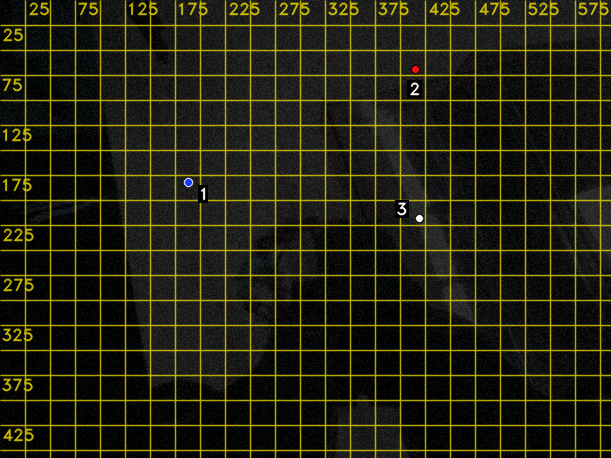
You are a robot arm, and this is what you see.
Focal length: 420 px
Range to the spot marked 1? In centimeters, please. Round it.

31

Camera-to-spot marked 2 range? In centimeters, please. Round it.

37

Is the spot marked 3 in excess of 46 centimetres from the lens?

Nope.

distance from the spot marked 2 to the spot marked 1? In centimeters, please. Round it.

23

